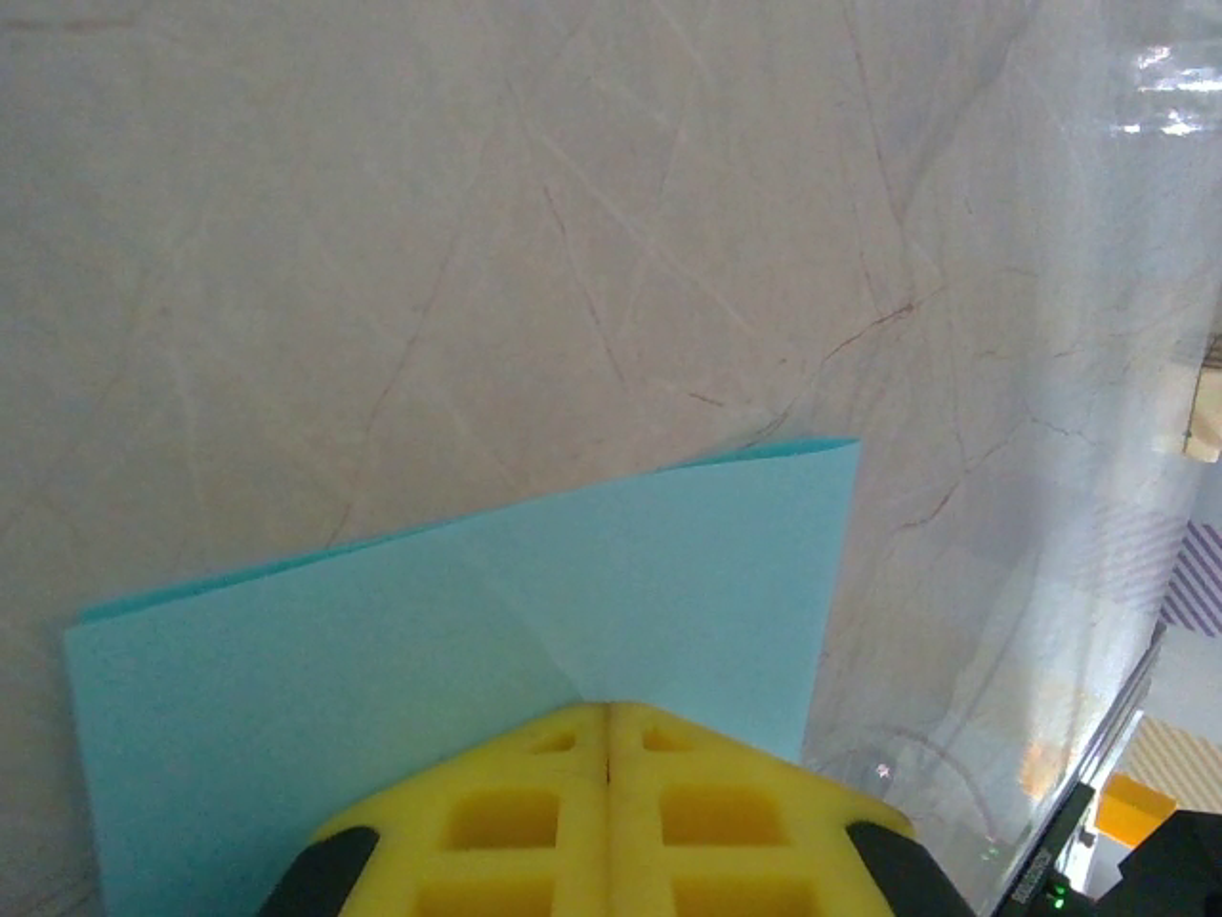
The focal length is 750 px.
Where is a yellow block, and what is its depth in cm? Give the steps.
Pixel: (1135, 810)
Edge pixels: (1118, 841), (1144, 788)
Apparent size = √((1144 - 1118)² + (841 - 788)²) = 59 px
True size ≈ 4.2 cm
Distance = focal length · true size / apparent size = 750 · 4.2 / 59 = 53.4 cm
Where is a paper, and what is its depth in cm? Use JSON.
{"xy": [249, 702], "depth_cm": 6.0}
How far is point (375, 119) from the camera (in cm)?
5.5
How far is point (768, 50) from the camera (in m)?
0.083
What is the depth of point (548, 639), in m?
0.084
